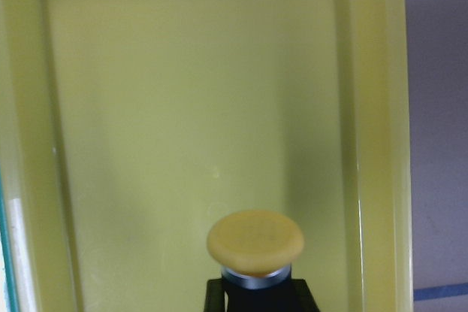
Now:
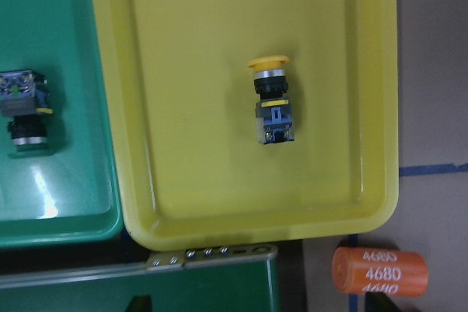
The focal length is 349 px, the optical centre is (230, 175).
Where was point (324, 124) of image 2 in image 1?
[311, 238]
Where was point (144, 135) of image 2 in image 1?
[72, 261]
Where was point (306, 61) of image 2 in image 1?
[286, 160]
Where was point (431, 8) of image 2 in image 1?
[439, 94]
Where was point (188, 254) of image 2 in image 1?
out of view
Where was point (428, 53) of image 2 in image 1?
[437, 148]
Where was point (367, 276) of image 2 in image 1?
out of view
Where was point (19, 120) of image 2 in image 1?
out of view
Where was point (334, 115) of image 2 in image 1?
[324, 226]
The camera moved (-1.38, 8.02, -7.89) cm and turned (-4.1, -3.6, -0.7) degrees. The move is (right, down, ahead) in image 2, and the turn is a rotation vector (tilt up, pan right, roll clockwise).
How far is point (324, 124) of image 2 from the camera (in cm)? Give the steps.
Same point in image 1: (311, 238)
Lens distortion: small
Corrected for the turn = (311, 238) rotated by (4.1, 3.6, 0.7) degrees = (333, 214)
Shift in y = 214 − 124 = 90 px
Pixels from centre = 214 − 175 = 39 px
Depth = (focal length × move down − pixels from centre × move ahead) ÷ shift = (349 × 8.02 − 39 × (-7.89)) ÷ 90 = (2798.98 − (-307.71)) ÷ 90 = 3106.69 ÷ 90 = 34.5 cm
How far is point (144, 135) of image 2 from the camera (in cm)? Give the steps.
Same point in image 1: (72, 261)
Lens distortion: small
Corrected for the turn = (72, 261) rotated by (4.1, 3.6, 0.7) degrees = (99, 231)
Shift in y = 231 − 135 = 96 px
Pixels from centre = 231 − 175 = 56 px
Depth = (focal length × move down − pixels from centre × move ahead) ÷ shift = (349 × 8.02 − 56 × (-7.89)) ÷ 96 = (2798.98 − (-441.84)) ÷ 96 = 3240.82 ÷ 96 = 33.8 cm
